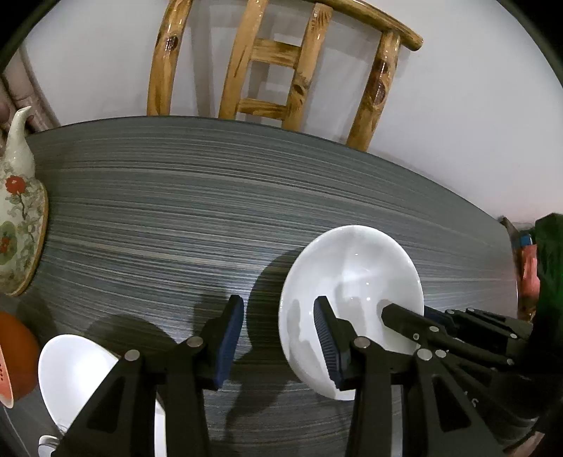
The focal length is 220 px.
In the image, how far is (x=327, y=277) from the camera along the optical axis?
0.483 ft

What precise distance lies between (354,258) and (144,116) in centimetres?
25.7

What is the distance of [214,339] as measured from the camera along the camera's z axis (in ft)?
0.261

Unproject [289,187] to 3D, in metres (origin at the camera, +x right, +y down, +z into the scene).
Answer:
(0.010, -0.049, 0.190)

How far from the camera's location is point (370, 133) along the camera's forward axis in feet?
0.916

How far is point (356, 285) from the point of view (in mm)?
151

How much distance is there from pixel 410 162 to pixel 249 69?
0.440 m

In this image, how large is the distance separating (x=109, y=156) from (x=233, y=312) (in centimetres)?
19.9

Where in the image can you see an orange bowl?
(14,352)

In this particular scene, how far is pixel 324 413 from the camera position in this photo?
0.136 m

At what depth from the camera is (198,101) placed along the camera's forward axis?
376 millimetres

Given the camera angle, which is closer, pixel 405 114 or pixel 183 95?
pixel 405 114

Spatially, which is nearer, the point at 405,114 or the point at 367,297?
the point at 367,297

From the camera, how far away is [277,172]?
0.192 metres

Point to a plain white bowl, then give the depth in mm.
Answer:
(355,278), 151 mm

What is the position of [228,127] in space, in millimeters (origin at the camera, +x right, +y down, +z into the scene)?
(-50, -117, 196)

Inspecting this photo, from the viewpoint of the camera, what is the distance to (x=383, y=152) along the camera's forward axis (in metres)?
0.448

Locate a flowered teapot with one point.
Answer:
(18,218)

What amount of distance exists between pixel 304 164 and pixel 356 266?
0.113 m

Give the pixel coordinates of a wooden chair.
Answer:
(278, 70)

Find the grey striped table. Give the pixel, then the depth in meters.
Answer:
(176, 211), 0.159 meters
